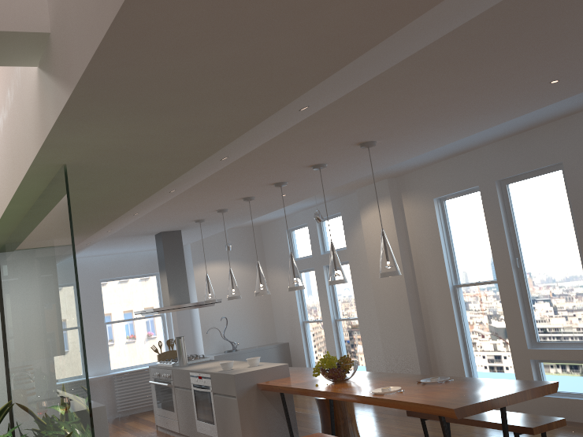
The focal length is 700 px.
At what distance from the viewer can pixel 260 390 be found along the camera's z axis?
685 cm

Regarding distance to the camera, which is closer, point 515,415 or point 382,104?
point 382,104

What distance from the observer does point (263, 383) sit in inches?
266

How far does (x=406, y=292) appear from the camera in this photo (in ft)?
27.4

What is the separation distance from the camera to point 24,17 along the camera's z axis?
2.44 meters

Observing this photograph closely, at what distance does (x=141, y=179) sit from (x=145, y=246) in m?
6.82

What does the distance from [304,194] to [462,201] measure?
1769 mm

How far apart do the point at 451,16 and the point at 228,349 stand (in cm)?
947

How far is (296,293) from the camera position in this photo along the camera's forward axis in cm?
1107

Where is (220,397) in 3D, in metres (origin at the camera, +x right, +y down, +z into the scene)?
(-0.71, 1.80, 7.10)

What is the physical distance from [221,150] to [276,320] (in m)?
8.47

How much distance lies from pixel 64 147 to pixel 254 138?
3.81 ft

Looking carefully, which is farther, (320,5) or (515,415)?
(515,415)

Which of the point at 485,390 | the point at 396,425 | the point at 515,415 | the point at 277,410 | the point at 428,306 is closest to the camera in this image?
the point at 485,390

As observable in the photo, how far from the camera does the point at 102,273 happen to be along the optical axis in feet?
36.5

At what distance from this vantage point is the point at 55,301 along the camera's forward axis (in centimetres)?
368

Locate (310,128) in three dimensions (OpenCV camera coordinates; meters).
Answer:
(0.12, -0.57, 4.41)

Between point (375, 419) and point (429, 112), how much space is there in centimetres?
454

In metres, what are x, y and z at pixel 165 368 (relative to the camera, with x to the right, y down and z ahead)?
(-1.56, 1.86, 8.66)

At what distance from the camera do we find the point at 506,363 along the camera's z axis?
7.32 meters

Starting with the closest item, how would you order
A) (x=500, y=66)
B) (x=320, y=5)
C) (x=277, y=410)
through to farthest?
(x=320, y=5)
(x=500, y=66)
(x=277, y=410)

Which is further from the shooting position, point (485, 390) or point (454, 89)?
point (485, 390)

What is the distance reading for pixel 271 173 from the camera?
5840 millimetres
